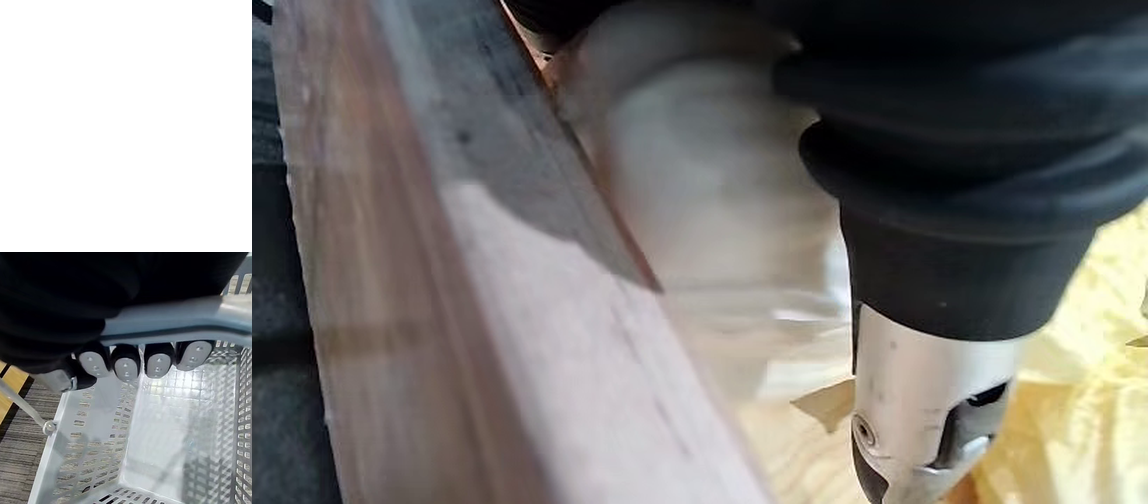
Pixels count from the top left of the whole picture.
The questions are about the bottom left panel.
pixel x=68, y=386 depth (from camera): 0.09 m
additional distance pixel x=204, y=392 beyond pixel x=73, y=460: 0.10 m
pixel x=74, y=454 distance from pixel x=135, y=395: 0.18 m
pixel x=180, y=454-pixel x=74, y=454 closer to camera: pixel x=74, y=454
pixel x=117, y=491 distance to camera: 0.28 m
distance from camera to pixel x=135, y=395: 0.35 m
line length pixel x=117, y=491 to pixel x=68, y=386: 0.28 m
